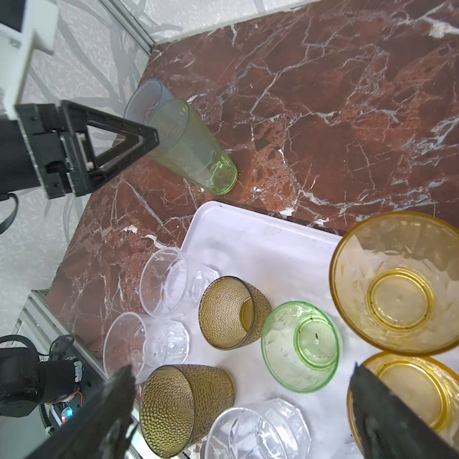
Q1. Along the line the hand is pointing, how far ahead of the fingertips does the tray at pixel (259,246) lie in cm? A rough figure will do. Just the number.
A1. 27

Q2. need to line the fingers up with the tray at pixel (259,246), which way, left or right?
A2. right

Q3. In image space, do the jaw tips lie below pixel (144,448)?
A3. no

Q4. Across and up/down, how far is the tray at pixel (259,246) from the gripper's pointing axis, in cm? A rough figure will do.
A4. right by 2, down by 10

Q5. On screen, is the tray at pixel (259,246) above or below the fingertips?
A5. above

